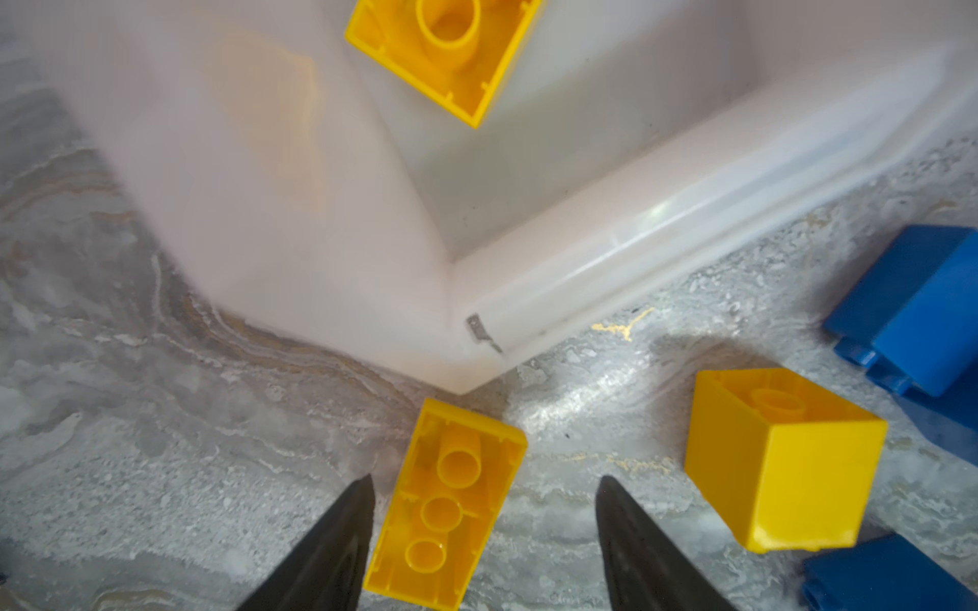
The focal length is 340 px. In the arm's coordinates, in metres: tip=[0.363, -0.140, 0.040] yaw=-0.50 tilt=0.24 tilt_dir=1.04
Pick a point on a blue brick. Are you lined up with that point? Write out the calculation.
Blue brick: at (891, 314)
Going straight down, the gripper lands at: (482, 473)
Error right in the image ≈ 0.121 m
Error up in the image ≈ 0.043 m
Image right, in the arm's axes = (cos(yaw), sin(yaw)) = (cos(-0.50), sin(-0.50)) = (0.878, -0.479)
Image up, in the arm's axes = (-sin(yaw), cos(yaw)) = (0.479, 0.878)
Move = error right × image right + error up × image up = 0.121 × (0.878, -0.479) + 0.043 × (0.479, 0.878) = (0.127, -0.020) m
Target = tip + move = (0.363, -0.140) + (0.127, -0.020) = (0.490, -0.160) m
Distance to move = √(0.127² + (-0.020)²) = 0.129 m
Lined up (within 0.02 m)? 0.129 ≥ 0.02, so no
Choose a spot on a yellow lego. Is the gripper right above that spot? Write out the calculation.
Yellow lego: at (786, 446)
Going straight down, the gripper lands at: (482, 473)
Error right in the image ≈ 0.081 m
Error up in the image ≈ 0.015 m
Image right, in the arm's axes = (cos(yaw), sin(yaw)) = (cos(-0.50), sin(-0.50)) = (0.878, -0.479)
Image up, in the arm's axes = (-sin(yaw), cos(yaw)) = (0.479, 0.878)
Move = error right × image right + error up × image up = 0.081 × (0.878, -0.479) + 0.015 × (0.479, 0.878) = (0.078, -0.026) m
Target = tip + move = (0.363, -0.140) + (0.078, -0.026) = (0.441, -0.166) m
Distance to move = √(0.078² + (-0.026)²) = 0.082 m
Lined up (within 0.02 m)? 0.082 ≥ 0.02, so no
